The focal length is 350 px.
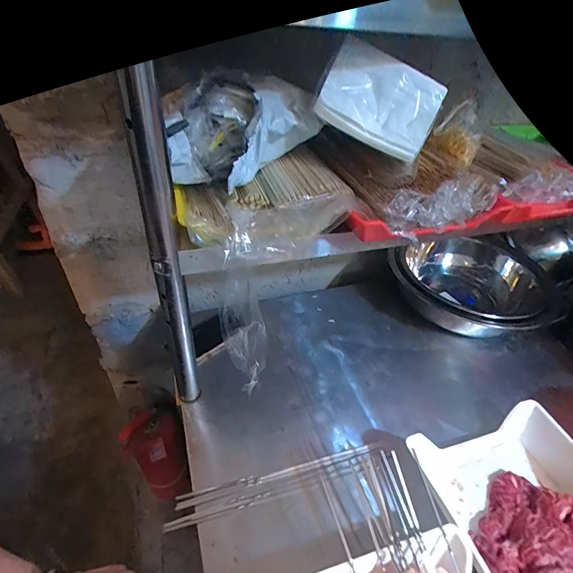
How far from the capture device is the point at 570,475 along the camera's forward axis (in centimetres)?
51.7

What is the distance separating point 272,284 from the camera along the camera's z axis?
0.860m

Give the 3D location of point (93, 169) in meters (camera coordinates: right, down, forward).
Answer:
(-0.278, -0.168, 0.503)

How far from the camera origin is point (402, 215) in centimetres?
41.6

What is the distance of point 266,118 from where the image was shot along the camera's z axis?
38.8cm

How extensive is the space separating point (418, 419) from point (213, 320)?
1.394 feet

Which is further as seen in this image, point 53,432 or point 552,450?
point 53,432

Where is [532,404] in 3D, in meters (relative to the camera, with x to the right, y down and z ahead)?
(0.404, 0.194, 0.575)

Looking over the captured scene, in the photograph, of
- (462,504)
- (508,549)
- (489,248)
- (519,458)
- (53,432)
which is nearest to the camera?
(508,549)

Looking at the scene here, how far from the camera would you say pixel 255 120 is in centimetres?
37.3

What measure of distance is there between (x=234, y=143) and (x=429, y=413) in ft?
1.781

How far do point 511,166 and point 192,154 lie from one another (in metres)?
0.442

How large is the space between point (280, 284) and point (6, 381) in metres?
1.134

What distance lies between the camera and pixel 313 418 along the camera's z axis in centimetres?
58.9

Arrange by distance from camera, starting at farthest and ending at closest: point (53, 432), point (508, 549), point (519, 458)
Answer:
point (53, 432), point (519, 458), point (508, 549)

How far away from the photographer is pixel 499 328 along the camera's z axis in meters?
0.725

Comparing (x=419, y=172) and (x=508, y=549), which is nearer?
(x=419, y=172)

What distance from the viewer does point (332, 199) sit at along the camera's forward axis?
0.399 m

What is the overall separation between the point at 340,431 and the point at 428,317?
1.104 ft

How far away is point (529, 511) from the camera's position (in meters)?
0.476

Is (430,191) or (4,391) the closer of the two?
(430,191)

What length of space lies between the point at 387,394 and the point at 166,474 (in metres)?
0.657

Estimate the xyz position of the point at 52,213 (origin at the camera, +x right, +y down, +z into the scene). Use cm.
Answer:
(-40.6, -12.7, 60.8)
